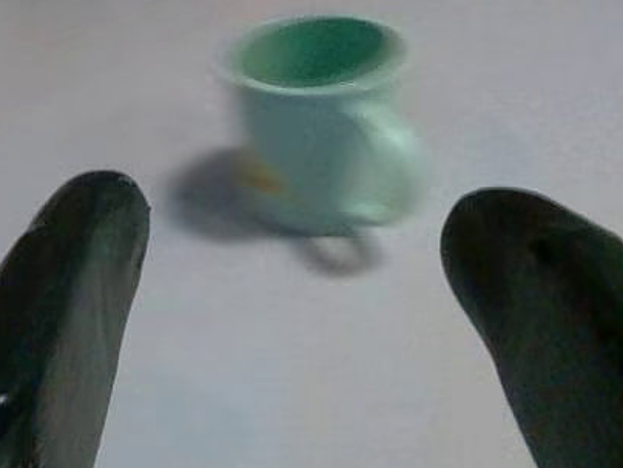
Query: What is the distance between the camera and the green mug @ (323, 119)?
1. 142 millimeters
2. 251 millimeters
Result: 2.
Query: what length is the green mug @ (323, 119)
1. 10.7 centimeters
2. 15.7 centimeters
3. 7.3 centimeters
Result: 1.
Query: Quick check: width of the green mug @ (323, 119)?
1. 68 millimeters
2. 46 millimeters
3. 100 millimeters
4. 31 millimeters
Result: 1.
